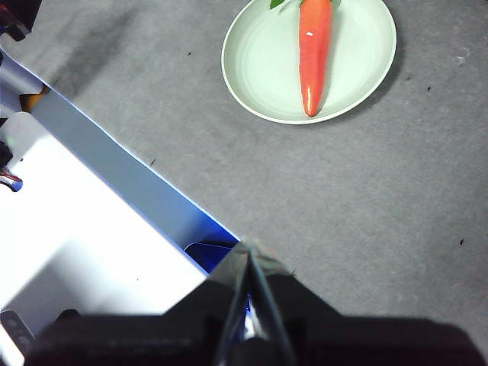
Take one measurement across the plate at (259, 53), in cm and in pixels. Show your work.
Physical span ≈ 19.3 cm
Edge pixels: (221, 62), (392, 62)
Span in pixels = 392 - 221 = 171 px
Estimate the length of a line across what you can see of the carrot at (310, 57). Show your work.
Physical span ≈ 3.2 cm
Edge pixels: (299, 57), (327, 59)
Span in pixels = √((327 - 299)² + (59 - 57)²) = 28 px
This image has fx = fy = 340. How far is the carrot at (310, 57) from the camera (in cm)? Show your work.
Depth = focal length · physical span / span in pixels = 340 · 3.2 / 28 = 38.9 cm
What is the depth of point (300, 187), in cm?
37.6
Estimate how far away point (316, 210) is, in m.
0.364
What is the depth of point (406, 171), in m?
0.352
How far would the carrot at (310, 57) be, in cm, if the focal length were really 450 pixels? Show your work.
Depth = focal length · physical span / span in pixels = 450 · 3.2 / 28 = 51.4 cm
